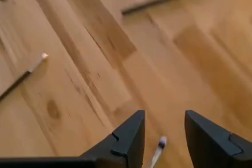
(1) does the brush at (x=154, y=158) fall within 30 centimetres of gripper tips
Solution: yes
